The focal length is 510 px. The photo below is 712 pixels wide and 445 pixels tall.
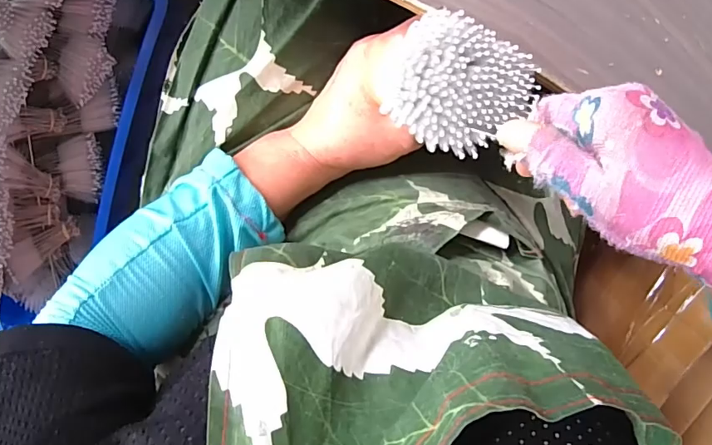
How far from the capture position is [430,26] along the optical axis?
0.796 feet

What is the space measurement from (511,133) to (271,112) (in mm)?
170

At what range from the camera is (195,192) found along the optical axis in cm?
29.2

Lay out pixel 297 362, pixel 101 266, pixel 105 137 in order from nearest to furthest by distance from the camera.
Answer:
pixel 297 362
pixel 101 266
pixel 105 137

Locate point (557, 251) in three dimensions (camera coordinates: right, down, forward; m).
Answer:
(0.159, 0.021, 0.381)

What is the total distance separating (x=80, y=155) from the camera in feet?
2.117

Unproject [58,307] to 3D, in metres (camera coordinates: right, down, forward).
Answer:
(-0.171, 0.045, 0.254)

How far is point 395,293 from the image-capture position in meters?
0.235

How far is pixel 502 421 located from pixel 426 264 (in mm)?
90

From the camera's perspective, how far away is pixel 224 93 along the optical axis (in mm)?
332

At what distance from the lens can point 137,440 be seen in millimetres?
174

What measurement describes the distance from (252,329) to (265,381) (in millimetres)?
23

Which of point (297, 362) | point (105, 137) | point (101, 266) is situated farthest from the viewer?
point (105, 137)

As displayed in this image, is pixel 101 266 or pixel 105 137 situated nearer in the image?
pixel 101 266

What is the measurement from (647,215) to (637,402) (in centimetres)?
8.4

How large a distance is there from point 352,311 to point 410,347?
3.7 cm

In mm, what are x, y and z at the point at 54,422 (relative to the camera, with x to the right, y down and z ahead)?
(-135, 85, 184)

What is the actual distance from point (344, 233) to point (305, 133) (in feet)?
0.219

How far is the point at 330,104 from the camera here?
1.005 feet

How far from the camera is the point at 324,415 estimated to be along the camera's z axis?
0.175m

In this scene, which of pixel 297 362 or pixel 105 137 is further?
pixel 105 137

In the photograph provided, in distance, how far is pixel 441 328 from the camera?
234 millimetres
